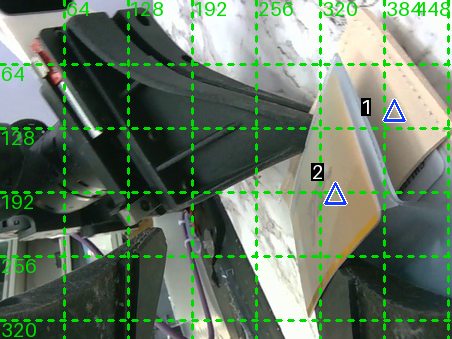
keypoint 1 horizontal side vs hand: right
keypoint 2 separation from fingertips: 55 millimeters
